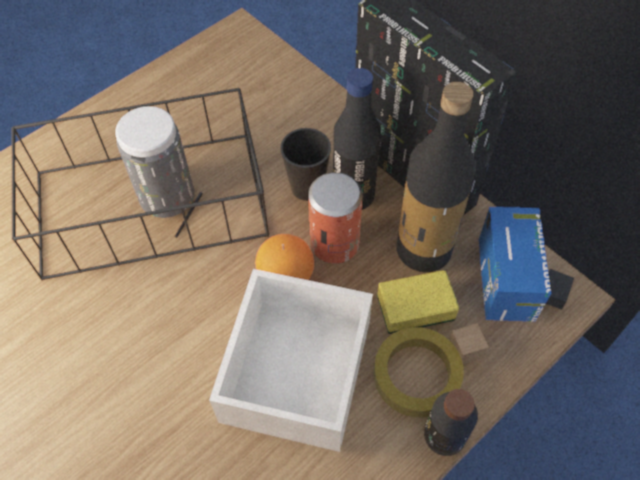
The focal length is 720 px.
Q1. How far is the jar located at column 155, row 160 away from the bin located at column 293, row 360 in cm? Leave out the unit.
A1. 30.3

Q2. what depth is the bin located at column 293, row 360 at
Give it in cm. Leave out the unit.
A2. 89.3

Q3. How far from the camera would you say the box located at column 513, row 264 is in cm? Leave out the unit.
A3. 87.5

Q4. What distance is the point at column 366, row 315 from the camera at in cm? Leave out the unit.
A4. 84.2

